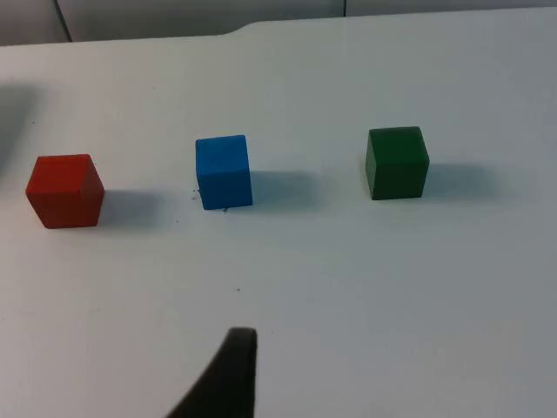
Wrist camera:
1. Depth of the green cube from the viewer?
48.3 cm.
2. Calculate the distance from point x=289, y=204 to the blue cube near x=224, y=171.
7.8 cm.
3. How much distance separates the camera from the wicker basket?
Not found.
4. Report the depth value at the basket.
Can't see any basket.
